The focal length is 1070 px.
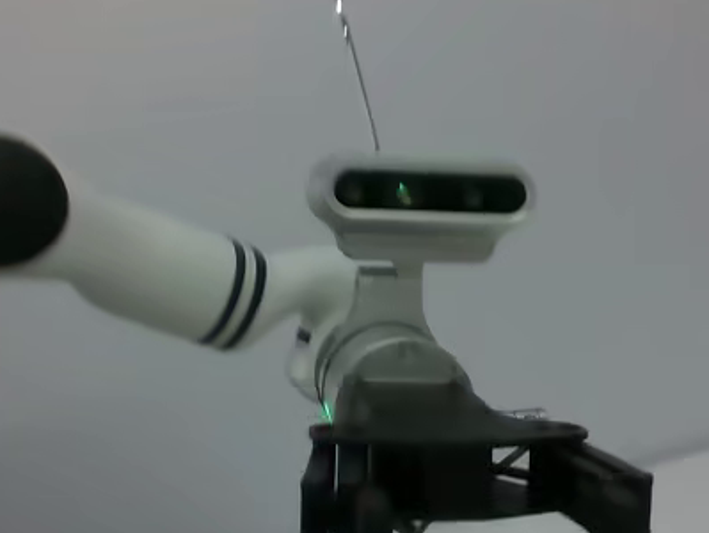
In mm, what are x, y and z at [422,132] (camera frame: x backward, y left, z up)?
(-877, -55, 108)

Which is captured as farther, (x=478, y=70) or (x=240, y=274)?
(x=478, y=70)

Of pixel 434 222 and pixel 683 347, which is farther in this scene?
pixel 683 347

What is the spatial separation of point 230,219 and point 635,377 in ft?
1.18

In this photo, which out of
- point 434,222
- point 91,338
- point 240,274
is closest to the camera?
point 434,222

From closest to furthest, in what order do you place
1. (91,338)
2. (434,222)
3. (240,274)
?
(434,222)
(240,274)
(91,338)

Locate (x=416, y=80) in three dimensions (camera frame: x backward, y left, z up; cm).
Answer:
(-87.6, -5.0, 14.9)

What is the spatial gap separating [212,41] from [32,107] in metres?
0.15

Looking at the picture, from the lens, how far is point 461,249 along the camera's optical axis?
19.22 inches

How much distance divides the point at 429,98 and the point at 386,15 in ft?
0.24

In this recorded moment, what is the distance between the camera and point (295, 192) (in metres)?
0.87

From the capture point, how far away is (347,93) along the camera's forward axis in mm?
869

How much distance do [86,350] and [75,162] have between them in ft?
0.48

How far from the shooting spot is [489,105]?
882 mm

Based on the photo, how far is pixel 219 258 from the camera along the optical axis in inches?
21.46

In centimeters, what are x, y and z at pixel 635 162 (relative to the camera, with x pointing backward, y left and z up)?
(-89.4, -23.2, 8.6)

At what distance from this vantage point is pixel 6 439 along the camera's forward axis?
84.8 centimetres

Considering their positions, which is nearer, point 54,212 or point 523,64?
point 54,212

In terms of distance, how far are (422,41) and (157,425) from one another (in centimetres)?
37.3

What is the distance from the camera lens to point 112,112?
0.85m

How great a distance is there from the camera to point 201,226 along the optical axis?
860mm

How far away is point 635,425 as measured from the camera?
2.936 ft

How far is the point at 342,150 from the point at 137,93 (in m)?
0.16
